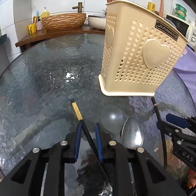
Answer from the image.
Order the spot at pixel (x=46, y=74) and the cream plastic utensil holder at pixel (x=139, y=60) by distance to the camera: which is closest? The cream plastic utensil holder at pixel (x=139, y=60).
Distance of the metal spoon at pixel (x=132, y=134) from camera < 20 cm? yes
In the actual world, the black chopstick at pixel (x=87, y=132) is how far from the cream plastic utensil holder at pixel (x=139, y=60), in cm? roughly 12.8 cm
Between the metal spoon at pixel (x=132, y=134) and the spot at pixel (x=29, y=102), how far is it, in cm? About 18.6 cm, straight-line.
